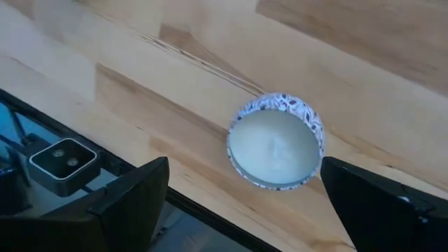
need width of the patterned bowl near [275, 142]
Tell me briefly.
Probably around 6 centimeters.

